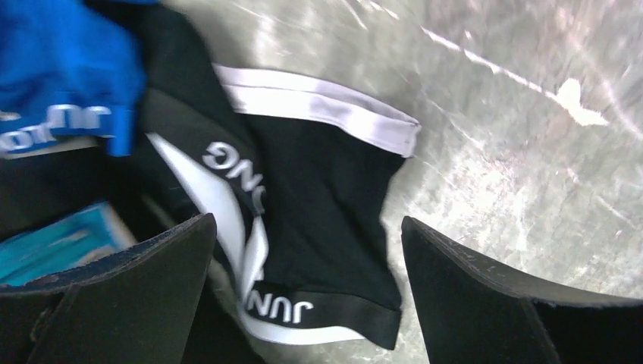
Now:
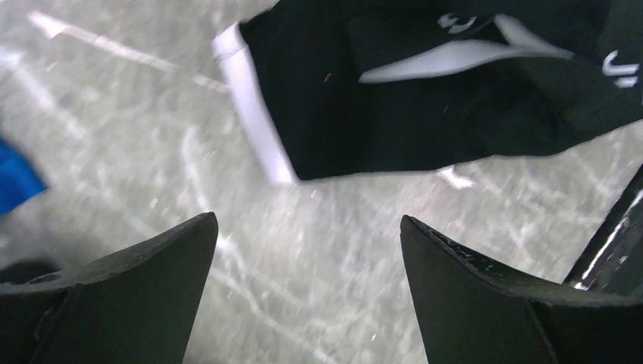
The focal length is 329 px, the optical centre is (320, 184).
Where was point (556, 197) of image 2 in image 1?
out of view
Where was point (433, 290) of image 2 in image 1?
on the gripper
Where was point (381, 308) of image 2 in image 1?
hidden
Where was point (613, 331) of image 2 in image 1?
on the gripper
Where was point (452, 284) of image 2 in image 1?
on the gripper
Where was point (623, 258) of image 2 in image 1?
out of view
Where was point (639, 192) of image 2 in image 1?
out of view
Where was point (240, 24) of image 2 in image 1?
out of view
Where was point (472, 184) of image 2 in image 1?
[602, 122]
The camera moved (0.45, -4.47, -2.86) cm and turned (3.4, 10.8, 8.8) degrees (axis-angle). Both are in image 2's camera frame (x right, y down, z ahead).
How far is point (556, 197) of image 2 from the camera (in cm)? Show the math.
Same point in image 1: out of view, so can't triangulate
Depth ~ 23.9 cm
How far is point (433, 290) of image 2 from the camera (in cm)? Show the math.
Same point in image 1: it moves with the camera, so can't triangulate
Depth ~ 10.5 cm
